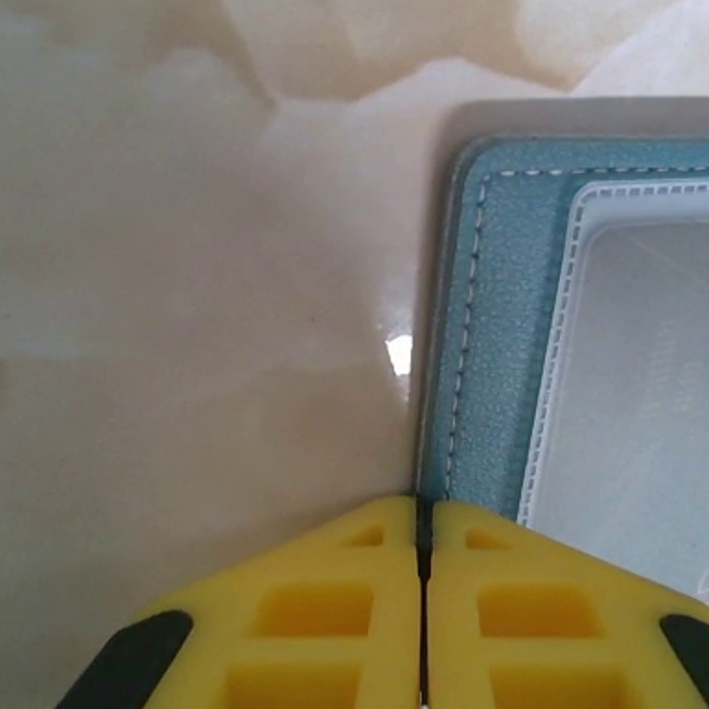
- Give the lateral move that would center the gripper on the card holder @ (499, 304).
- Right 0.8cm.
